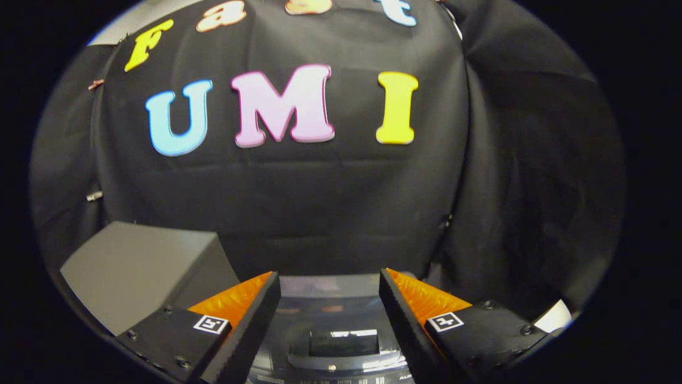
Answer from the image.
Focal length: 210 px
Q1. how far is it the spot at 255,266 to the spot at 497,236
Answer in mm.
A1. around 1081 millimetres

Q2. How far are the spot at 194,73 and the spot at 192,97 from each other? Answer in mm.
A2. around 119 millimetres

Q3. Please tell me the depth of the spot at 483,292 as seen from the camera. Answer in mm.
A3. around 669 millimetres

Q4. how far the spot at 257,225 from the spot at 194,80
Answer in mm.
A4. around 728 millimetres

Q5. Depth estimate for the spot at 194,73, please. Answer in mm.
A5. around 502 millimetres

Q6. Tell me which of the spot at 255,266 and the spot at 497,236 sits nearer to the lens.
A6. the spot at 497,236

